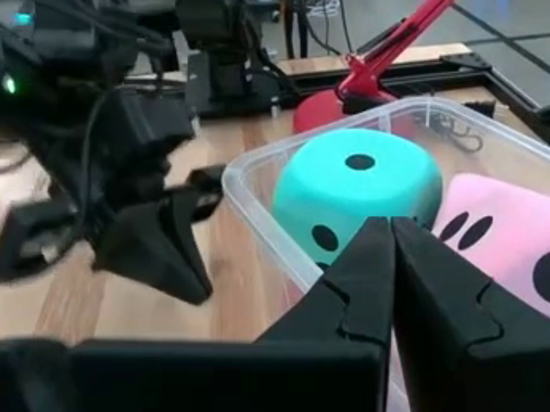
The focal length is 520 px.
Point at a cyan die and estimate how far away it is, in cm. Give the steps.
Position in the image: (360, 175)
Endpoints: (276, 217), (432, 159)
Size in pixels = sqrt((432 - 276)^2 + (217 - 159)^2) = 166 px
True size: about 9.4 cm
Depth = focal length * true size / size in pixels = 520 * 9.4 / 166 = 29.4 cm
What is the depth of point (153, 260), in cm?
33.6
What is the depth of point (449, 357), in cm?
6.5
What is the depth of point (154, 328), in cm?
40.0
